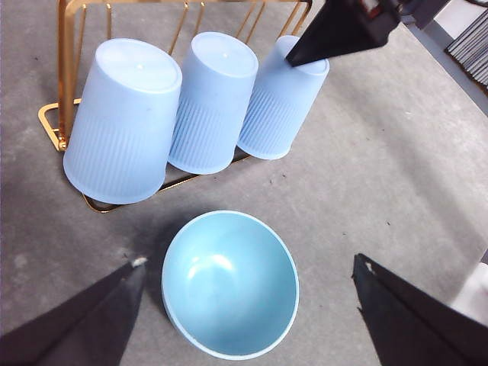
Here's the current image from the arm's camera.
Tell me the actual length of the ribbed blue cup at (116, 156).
12.7 cm
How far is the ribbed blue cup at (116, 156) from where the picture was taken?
25.5 cm
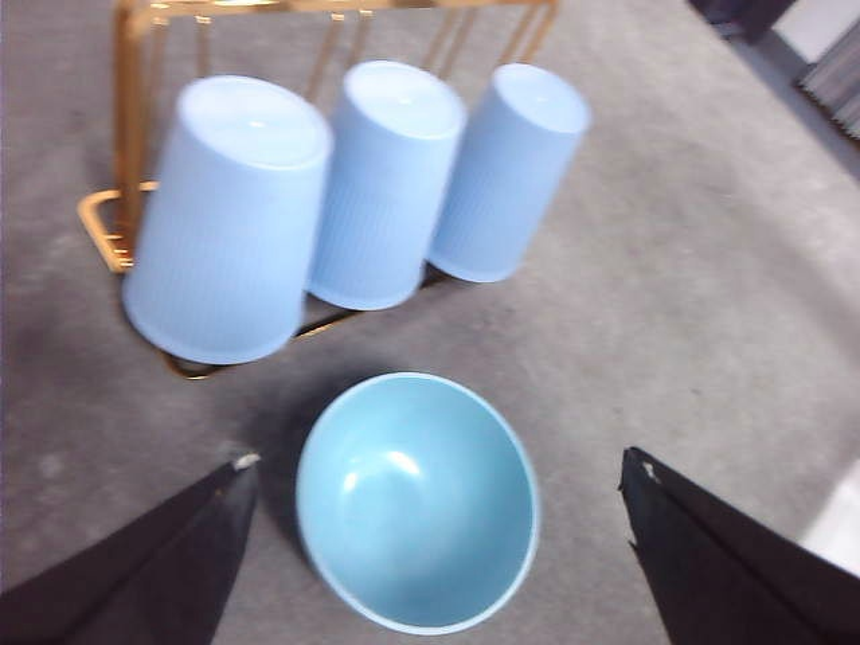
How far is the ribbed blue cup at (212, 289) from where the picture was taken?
26.1 cm
